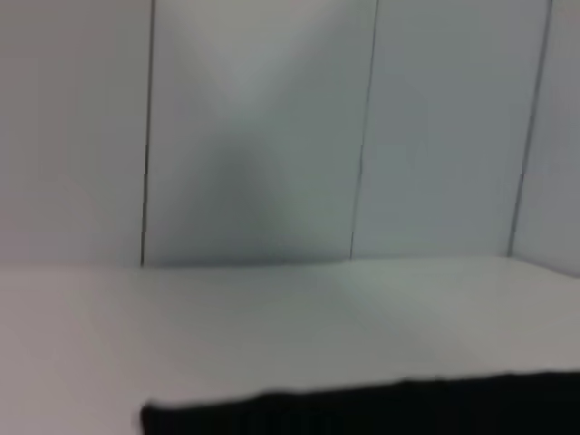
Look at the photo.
depth at the surface at column 518, row 180: 116 centimetres
camera depth of the surface at column 330, row 379: 54 centimetres
Euclidean distance the surface at column 82, row 266 to the surface at column 130, row 147: 20 centimetres
d(the surface at column 306, row 133, the surface at column 330, row 379): 52 centimetres
measured depth of the surface at column 313, row 231: 100 centimetres
range the surface at column 155, row 365 to the surface at column 313, row 231: 51 centimetres
